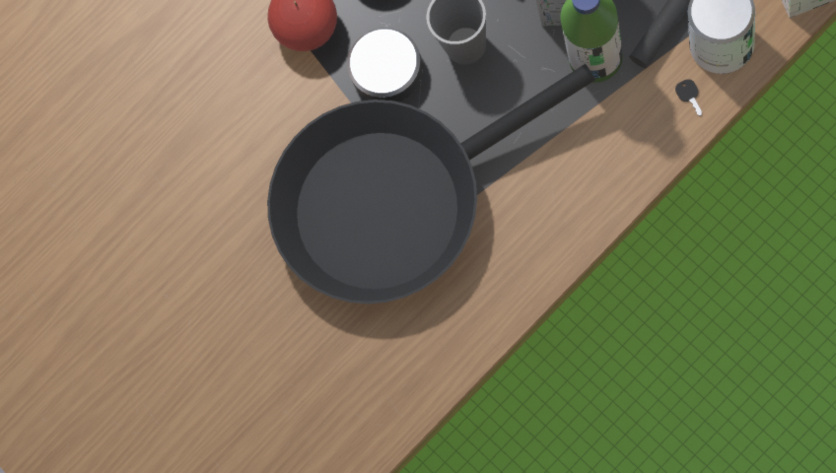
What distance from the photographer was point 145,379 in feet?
8.607

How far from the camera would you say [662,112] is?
8.613 feet

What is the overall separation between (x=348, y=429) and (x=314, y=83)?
41.4cm

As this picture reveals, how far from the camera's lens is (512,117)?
2.587 meters

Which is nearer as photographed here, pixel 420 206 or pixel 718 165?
pixel 420 206

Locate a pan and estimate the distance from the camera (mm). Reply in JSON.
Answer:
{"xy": [384, 194], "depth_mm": 2639}

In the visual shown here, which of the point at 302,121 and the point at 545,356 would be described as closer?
the point at 302,121

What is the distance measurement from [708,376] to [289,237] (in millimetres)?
911

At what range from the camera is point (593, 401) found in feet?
10.890

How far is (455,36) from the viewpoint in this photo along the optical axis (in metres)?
2.677

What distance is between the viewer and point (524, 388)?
10.950 feet

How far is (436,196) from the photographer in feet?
8.628

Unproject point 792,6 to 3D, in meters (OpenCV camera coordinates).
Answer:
(0.423, -0.260, 2.599)

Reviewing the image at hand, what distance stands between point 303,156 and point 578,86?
328 mm

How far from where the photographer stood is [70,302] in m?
2.659

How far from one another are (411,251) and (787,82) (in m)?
0.995

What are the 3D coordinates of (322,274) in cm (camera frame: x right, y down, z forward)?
(-10.8, 4.3, 261.6)
